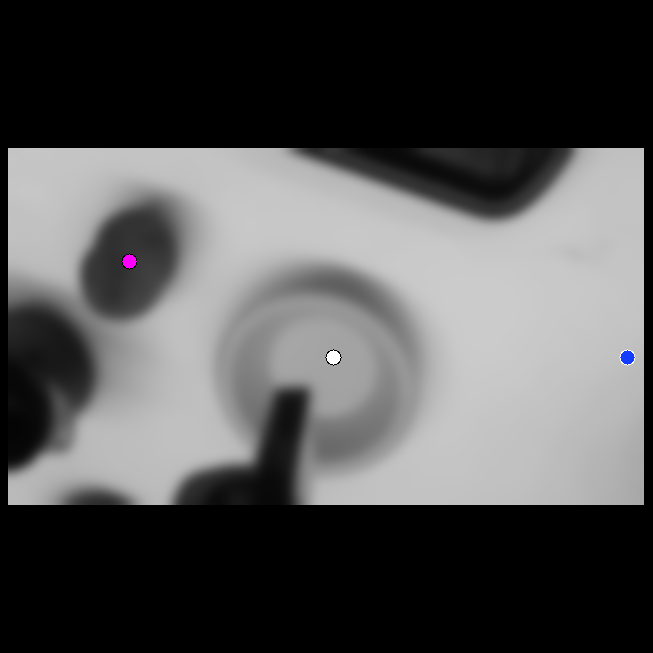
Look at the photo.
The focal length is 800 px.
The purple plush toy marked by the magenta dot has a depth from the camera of 57.0 centimetres.
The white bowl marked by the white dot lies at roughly 64.4 centimetres from the camera.
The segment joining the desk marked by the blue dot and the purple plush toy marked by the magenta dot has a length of 37.5 centimetres.
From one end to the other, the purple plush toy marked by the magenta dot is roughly 8.8 centimetres.
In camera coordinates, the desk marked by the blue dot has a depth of 61.2 centimetres.
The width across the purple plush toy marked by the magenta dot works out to 6.0 centimetres.
